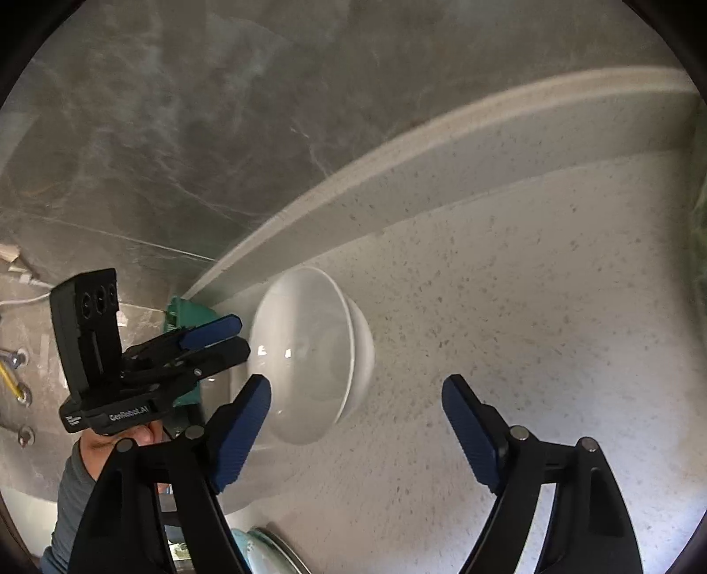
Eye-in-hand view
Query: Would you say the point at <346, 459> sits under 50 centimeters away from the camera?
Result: yes
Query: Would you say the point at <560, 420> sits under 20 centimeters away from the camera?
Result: yes
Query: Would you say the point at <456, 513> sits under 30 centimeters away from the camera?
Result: yes
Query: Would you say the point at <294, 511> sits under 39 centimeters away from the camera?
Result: yes
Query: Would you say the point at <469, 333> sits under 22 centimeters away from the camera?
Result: yes
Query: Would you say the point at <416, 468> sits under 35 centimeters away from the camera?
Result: yes
